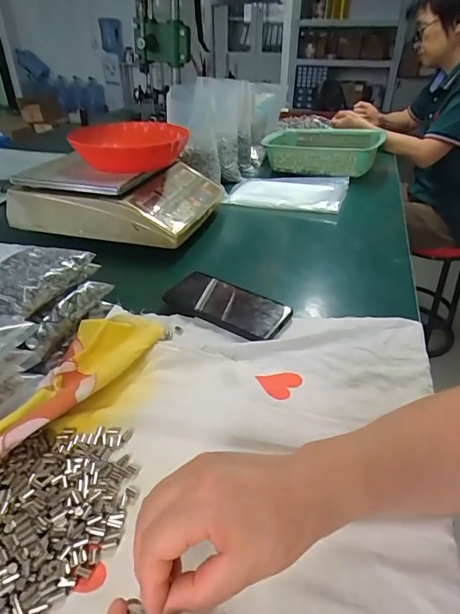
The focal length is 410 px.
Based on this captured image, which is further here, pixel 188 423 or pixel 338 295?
pixel 338 295

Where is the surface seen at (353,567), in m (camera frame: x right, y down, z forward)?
(0.084, 0.176, 0.276)

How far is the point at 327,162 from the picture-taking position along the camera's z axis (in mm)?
983

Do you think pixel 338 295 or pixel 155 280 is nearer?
pixel 338 295

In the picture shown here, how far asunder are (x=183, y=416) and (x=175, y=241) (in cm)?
33.5

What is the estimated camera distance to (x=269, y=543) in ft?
0.698

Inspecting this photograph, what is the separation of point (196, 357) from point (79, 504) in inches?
7.30

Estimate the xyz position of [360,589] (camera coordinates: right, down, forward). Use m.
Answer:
(0.085, 0.184, 0.266)

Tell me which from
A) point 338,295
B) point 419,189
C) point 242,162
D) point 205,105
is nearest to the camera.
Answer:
point 338,295

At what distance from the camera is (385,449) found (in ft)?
0.874

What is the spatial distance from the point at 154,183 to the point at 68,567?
2.060ft

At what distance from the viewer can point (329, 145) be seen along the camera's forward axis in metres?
1.040

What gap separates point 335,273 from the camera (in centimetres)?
61.6

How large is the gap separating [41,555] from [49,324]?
0.224 meters

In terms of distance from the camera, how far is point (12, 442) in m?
0.317

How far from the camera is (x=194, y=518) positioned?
204 mm

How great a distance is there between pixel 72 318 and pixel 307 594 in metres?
0.344

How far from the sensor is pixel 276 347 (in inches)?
18.28

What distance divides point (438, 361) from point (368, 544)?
156.7 cm

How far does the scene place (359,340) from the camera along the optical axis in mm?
477

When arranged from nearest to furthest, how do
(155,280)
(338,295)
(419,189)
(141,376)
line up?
(141,376)
(338,295)
(155,280)
(419,189)

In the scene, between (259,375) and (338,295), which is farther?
(338,295)

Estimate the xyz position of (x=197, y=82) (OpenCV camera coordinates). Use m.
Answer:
(-0.070, -0.488, 0.883)
